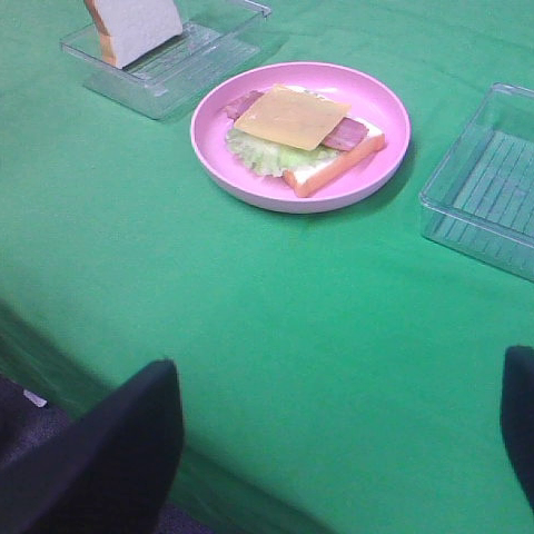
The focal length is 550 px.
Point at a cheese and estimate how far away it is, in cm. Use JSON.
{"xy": [290, 117], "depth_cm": 52.4}
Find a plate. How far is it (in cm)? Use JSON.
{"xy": [374, 102], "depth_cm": 57.1}
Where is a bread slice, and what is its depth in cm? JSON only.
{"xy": [131, 27], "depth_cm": 61.8}
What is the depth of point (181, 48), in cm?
65.8
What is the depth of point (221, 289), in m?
0.43
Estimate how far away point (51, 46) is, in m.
0.66
